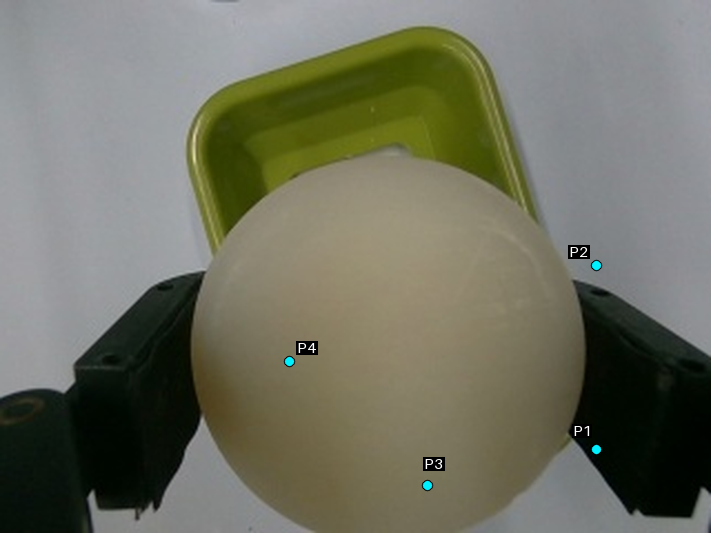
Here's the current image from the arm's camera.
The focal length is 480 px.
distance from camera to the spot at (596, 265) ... 17.4 cm.
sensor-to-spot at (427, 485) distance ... 7.5 cm.
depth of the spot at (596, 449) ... 8.1 cm.
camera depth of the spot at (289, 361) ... 7.3 cm.
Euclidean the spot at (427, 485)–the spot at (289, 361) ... 2.8 cm.
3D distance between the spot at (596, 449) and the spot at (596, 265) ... 10.7 cm.
